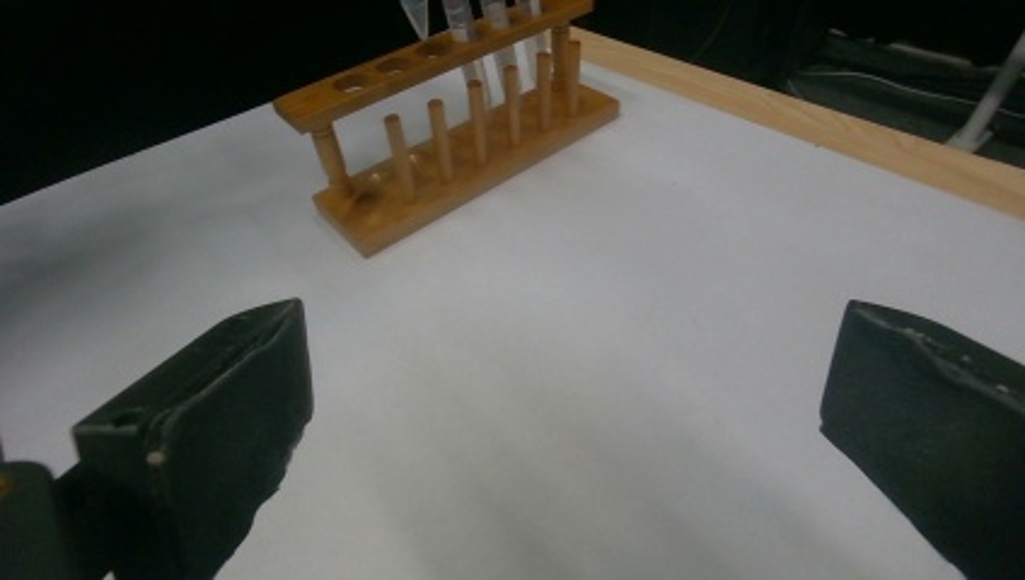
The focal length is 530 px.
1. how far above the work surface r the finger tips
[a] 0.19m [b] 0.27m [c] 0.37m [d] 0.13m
[d] 0.13m
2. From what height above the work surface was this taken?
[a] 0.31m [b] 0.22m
[b] 0.22m
